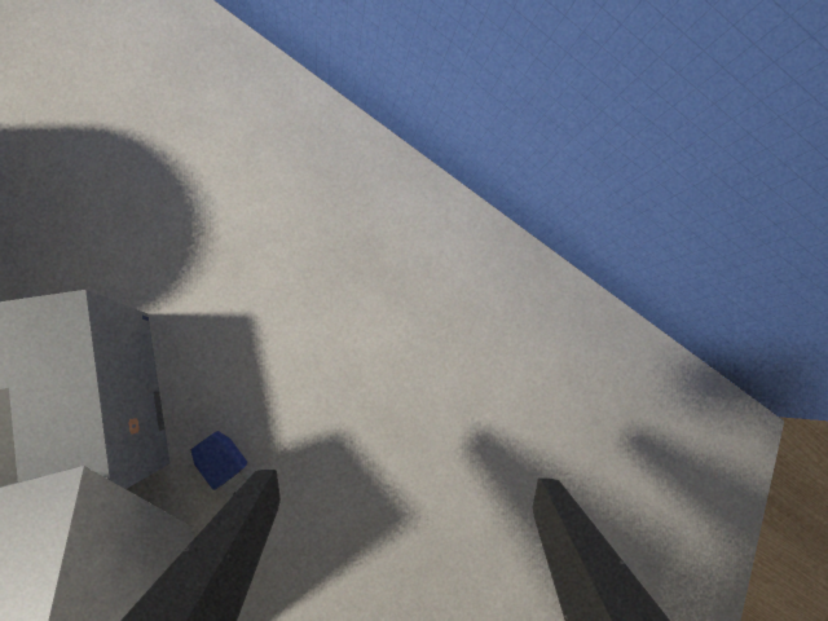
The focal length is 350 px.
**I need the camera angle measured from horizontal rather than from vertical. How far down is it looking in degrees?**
About 72 degrees

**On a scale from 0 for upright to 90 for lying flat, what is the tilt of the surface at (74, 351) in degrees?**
About 90 degrees

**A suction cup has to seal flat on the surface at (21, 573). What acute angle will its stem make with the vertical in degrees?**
About 32 degrees

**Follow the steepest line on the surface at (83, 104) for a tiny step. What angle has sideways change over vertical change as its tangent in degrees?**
About 90 degrees

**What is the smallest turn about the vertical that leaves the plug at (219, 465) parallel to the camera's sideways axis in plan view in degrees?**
About 52 degrees

